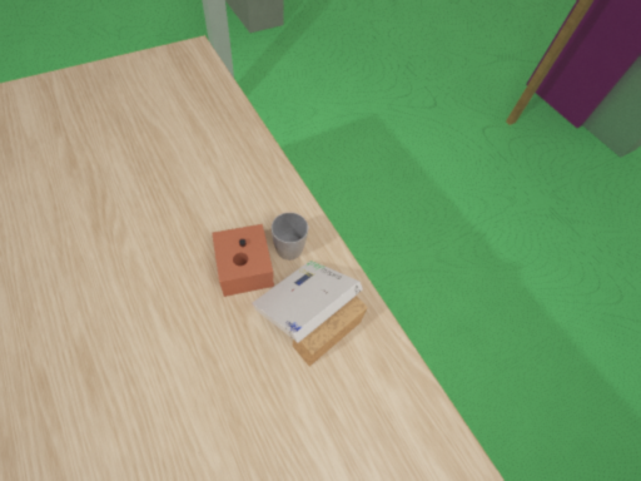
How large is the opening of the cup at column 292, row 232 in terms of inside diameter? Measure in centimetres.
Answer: 5.1 cm
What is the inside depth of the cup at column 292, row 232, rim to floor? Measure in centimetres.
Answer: 5.4 cm
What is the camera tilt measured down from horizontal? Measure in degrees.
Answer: 58 deg
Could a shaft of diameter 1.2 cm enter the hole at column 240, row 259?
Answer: yes
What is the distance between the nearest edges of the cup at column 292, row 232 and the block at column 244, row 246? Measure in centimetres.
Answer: 1.0 cm
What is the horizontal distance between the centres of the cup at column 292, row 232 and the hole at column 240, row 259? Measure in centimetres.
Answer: 8.3 cm
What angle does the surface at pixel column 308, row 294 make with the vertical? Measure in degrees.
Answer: 51 deg
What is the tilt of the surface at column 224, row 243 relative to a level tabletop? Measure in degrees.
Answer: 0 deg
